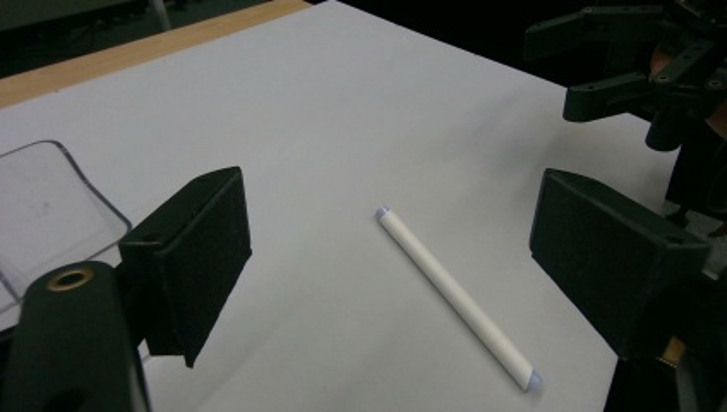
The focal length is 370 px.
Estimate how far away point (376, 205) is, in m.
0.292
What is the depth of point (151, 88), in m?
0.377
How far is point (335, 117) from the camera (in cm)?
36.9
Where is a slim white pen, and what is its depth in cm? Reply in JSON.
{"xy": [522, 369], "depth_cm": 20.3}
